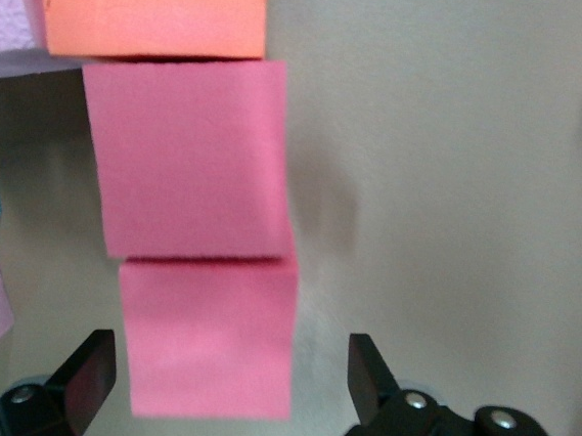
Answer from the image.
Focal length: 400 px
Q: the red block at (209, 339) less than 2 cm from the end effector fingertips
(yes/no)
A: no
